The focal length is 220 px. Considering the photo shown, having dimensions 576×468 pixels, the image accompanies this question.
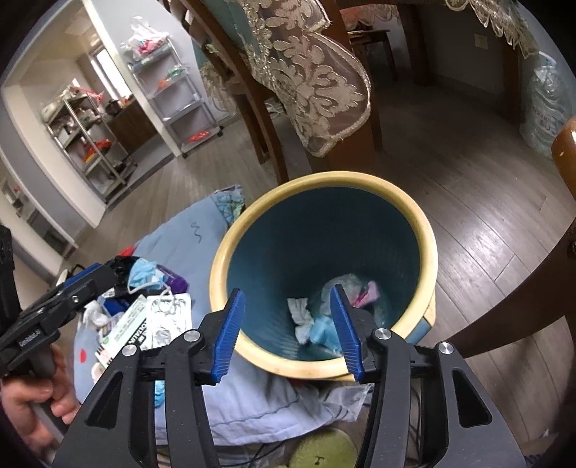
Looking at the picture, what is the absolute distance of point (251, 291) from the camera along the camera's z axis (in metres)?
0.311

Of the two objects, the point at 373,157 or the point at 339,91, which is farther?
the point at 373,157

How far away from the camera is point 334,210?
327 millimetres

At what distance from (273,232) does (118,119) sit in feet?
12.220

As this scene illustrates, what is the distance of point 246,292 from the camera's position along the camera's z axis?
0.301m

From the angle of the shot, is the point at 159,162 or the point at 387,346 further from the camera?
the point at 159,162

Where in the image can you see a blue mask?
[324, 331]

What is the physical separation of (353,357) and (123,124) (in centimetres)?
390.4

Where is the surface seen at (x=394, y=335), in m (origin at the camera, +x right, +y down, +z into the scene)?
(0.040, 0.037, 0.072)

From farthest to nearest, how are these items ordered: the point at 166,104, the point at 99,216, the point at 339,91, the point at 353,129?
1. the point at 99,216
2. the point at 166,104
3. the point at 353,129
4. the point at 339,91

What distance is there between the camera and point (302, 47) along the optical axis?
7.02 inches

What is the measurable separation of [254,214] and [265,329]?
0.543 ft

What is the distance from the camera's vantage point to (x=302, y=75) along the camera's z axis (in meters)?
0.211

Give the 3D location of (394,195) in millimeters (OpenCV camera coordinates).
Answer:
(127, -51, 242)

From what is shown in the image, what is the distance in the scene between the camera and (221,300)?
0.782 ft

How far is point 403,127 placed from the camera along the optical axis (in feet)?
2.552

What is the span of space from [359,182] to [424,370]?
0.254 meters

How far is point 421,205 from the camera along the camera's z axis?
533 mm
